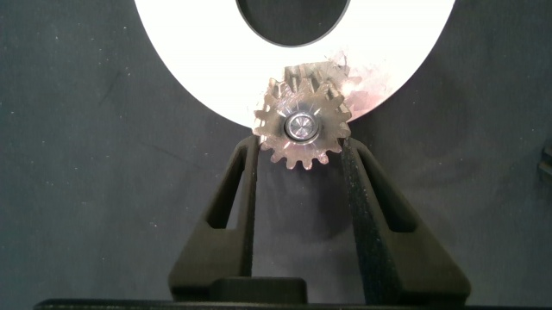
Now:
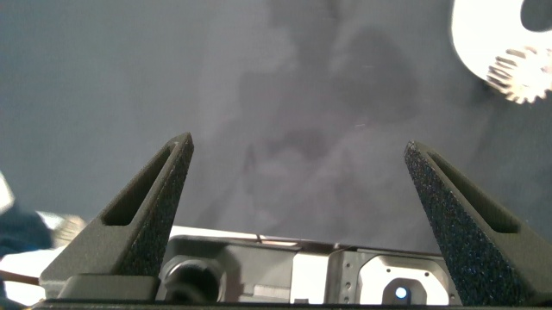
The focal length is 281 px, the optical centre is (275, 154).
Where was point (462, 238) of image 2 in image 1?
on the gripper
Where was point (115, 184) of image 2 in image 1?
out of view
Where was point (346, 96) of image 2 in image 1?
[109, 199]
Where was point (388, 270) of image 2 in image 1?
out of view
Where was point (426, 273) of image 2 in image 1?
out of view
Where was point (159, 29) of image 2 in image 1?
out of view
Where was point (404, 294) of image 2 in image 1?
out of view
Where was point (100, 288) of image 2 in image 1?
on the gripper
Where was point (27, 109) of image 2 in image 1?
out of view
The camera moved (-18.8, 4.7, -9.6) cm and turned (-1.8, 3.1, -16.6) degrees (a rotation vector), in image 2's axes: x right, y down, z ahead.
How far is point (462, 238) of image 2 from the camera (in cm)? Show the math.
Same point in image 1: it moves with the camera, so can't triangulate
Depth ≈ 8.6 cm
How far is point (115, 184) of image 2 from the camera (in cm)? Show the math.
Same point in image 1: out of view, so can't triangulate
Depth ≈ 35.8 cm
